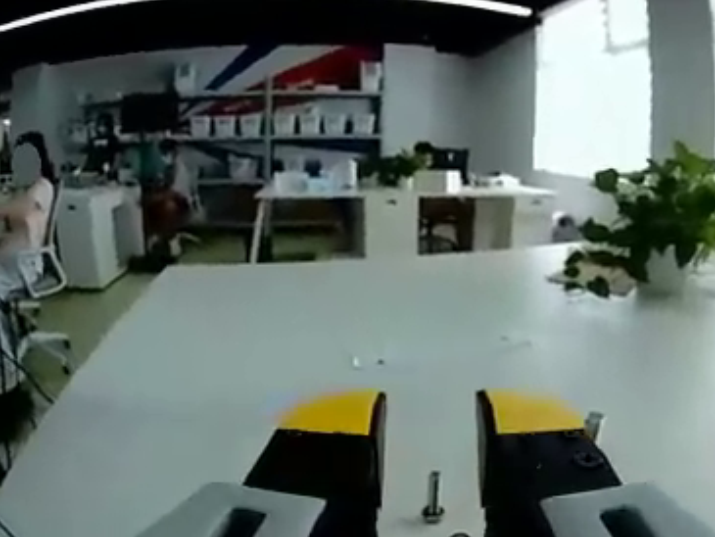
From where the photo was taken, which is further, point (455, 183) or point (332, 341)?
point (455, 183)

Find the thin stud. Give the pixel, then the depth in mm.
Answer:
(433,492), 298 mm

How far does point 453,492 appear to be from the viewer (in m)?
0.342

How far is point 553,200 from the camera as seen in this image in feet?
10.224

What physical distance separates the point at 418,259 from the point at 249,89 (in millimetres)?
4047

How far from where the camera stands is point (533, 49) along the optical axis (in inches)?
144.81

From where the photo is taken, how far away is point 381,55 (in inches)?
174.88

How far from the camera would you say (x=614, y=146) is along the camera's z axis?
8.967ft

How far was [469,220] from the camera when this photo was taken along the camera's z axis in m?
3.361

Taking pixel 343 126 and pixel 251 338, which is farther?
pixel 343 126

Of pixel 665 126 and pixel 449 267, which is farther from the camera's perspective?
pixel 665 126

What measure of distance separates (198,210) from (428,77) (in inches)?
123.45

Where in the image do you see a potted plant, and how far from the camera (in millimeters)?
(661, 220), 702 millimeters

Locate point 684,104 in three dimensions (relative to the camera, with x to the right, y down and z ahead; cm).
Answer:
(212.4, -101.2, 191.5)

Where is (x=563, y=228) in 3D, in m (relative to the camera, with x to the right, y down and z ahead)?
(1.752, -0.311, 3.215)

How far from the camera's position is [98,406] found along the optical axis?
43.9 centimetres

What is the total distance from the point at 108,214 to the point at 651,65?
441.2 cm

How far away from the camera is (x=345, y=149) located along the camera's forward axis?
460.9 centimetres

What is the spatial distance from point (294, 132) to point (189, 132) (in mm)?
1262
